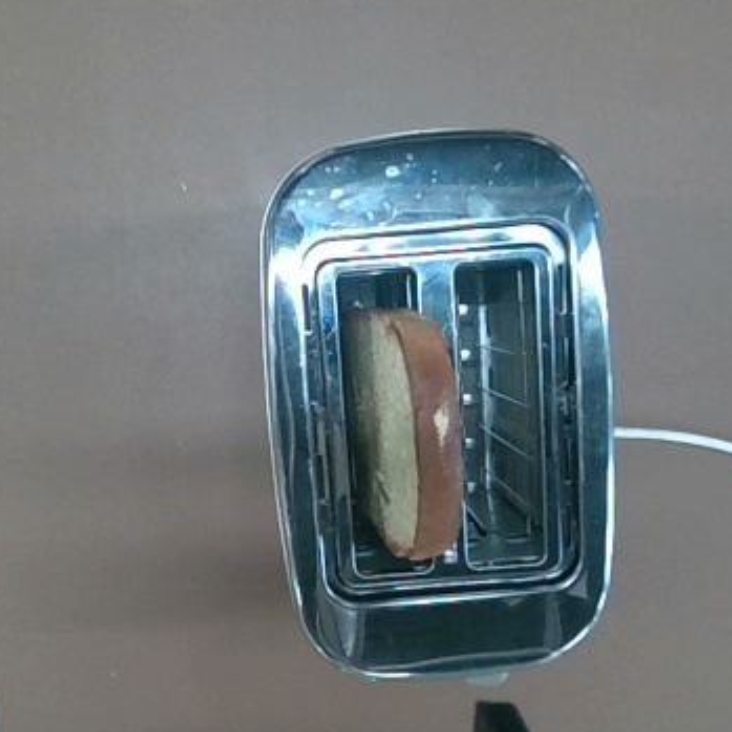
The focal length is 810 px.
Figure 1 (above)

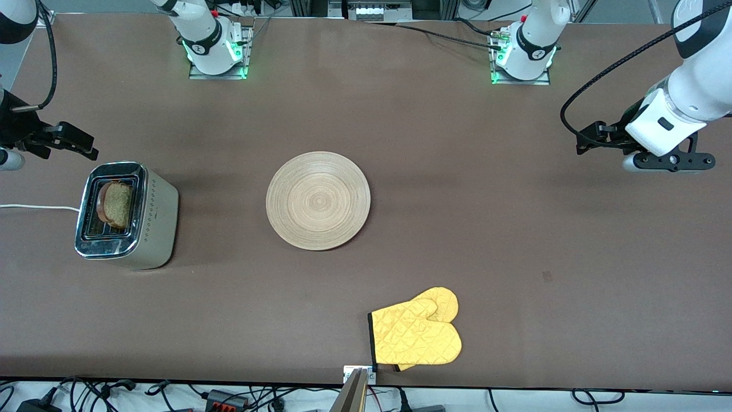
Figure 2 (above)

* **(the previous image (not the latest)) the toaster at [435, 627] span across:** 153 mm.
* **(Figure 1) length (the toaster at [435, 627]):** 247 mm.
